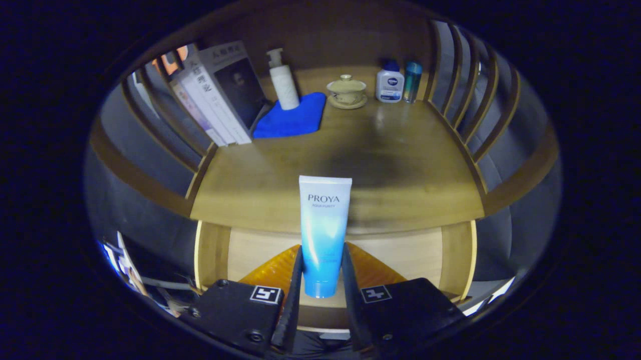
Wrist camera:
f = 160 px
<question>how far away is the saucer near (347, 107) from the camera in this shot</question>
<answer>30.2 cm</answer>
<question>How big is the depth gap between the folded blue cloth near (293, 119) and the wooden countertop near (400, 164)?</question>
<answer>7.0 cm</answer>
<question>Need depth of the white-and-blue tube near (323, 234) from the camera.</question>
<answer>11.6 cm</answer>
